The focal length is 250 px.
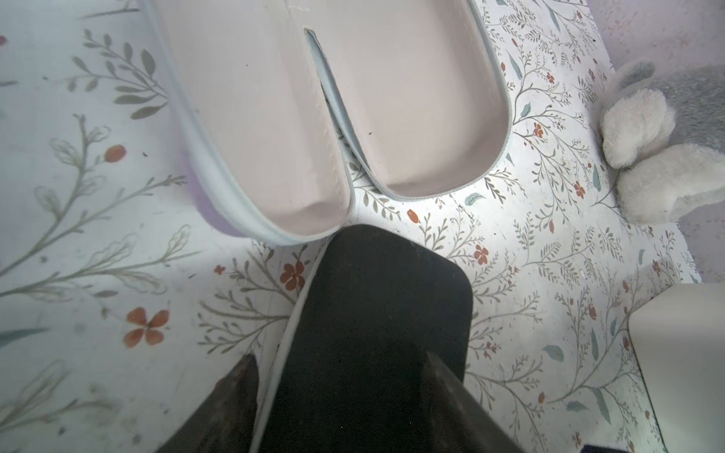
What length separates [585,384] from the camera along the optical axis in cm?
18.5

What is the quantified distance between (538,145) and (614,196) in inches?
5.05

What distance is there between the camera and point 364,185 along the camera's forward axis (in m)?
0.132

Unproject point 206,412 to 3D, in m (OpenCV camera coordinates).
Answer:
(-0.037, 0.048, 0.068)

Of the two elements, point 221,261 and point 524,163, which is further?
point 524,163

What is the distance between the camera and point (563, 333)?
0.187 metres

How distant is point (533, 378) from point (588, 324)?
0.086 meters

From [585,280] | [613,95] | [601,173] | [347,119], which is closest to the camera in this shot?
[347,119]

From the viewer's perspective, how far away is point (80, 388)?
78mm

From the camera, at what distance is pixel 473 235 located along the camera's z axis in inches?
6.55

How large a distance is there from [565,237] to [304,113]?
0.770ft

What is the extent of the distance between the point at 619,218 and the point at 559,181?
104 mm

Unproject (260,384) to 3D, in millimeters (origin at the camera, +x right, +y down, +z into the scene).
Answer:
(-32, 58, 97)

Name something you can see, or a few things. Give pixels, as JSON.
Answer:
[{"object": "black sleeve", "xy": [384, 305]}]

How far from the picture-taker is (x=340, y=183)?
11.9cm

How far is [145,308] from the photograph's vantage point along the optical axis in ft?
0.290

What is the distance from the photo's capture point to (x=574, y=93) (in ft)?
0.909

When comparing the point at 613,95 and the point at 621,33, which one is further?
the point at 621,33
